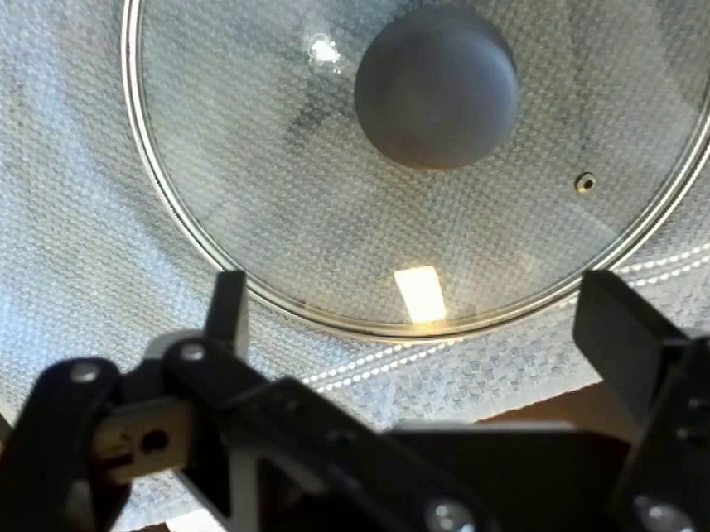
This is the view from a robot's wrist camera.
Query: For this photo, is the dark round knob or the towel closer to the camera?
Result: The dark round knob.
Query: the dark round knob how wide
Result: ~5.7 centimetres.
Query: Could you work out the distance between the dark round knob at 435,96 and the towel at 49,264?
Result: ~21.4 centimetres.
